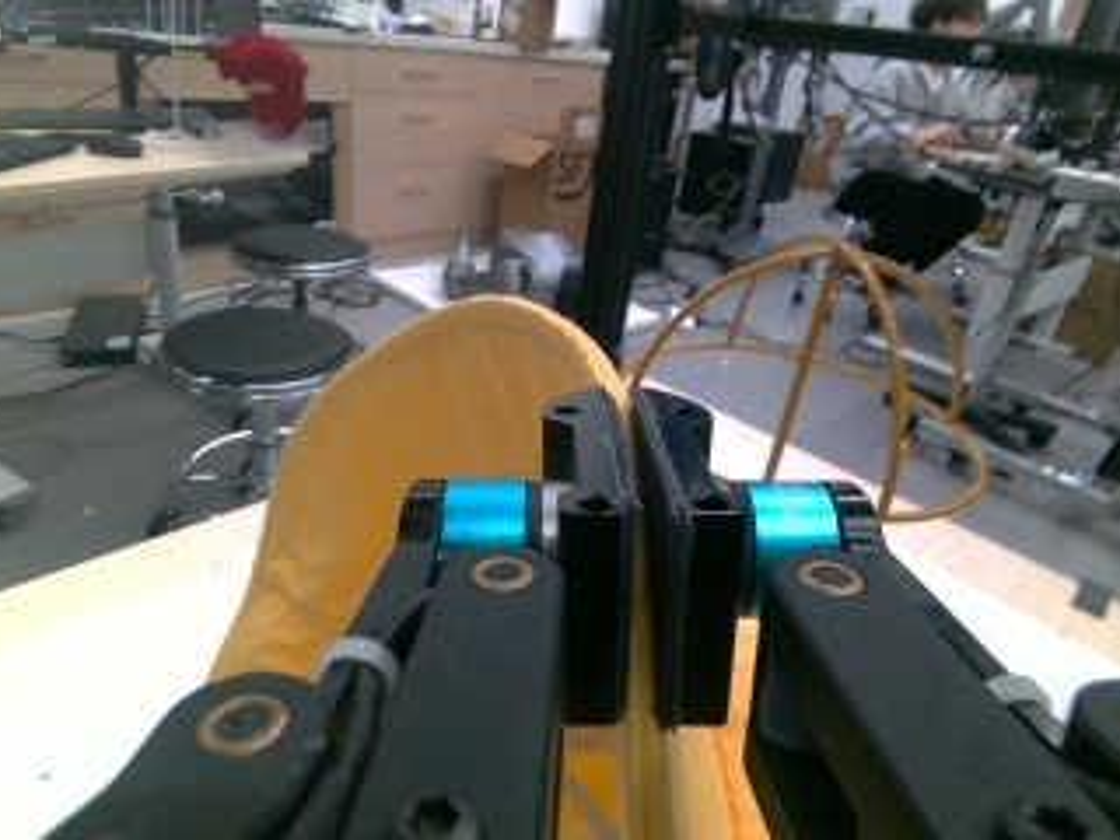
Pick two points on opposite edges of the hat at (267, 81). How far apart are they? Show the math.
Physical size ~ 13.3 cm
Edge pixels: (250, 95), (300, 57)
Size in pixels = sqrt((300 - 250)**2 + (95 - 57)**2) = 63 px
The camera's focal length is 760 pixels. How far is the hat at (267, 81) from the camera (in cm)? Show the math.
Depth = focal length * physical size / size in pixels = 760 * 13.3 / 63 = 160.4 cm
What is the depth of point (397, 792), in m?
0.048
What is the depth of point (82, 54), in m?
2.171
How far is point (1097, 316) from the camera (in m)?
3.238
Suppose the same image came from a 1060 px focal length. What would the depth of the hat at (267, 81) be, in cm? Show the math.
Depth = focal length * physical size / size in pixels = 1060 * 13.3 / 63 = 223.8 cm
